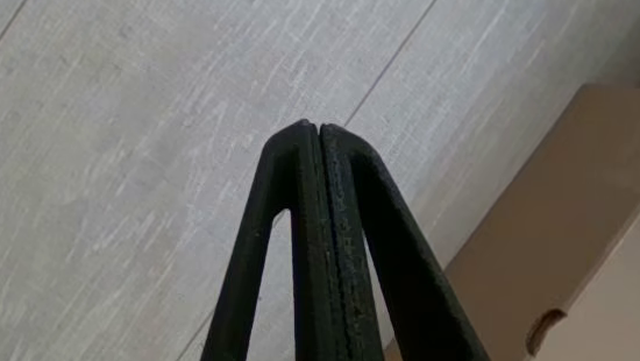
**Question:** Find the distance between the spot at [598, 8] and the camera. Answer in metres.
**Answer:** It's roughly 0.522 metres from the lens.

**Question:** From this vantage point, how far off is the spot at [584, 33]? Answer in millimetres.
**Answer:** Close to 522 millimetres.

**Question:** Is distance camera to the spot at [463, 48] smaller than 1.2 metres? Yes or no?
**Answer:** Yes

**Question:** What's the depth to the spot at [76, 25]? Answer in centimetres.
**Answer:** Close to 43.7 centimetres.

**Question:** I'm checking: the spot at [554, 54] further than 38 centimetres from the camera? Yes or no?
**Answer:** Yes

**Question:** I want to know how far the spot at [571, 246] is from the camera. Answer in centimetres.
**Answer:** 43.2 centimetres from the camera.

